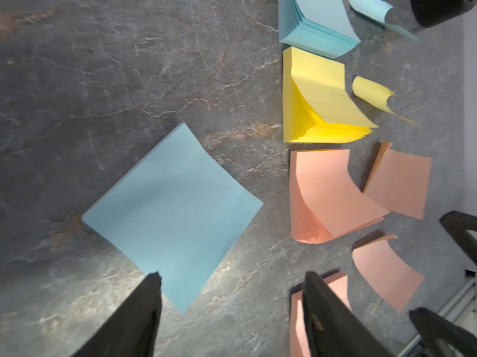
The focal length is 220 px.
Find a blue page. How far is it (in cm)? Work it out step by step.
Location: (175, 214)
Endpoints: (130, 170), (224, 255)
Span in the image = sqrt((224 - 130)^2 + (255 - 170)^2) = 127 px
Actual span ≈ 8.1 cm
Depth = focal length * actual span / span in the image = 220 * 8.1 / 127 = 14.0 cm
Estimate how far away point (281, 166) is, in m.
0.19
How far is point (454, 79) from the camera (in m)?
0.41
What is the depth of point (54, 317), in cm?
11.6
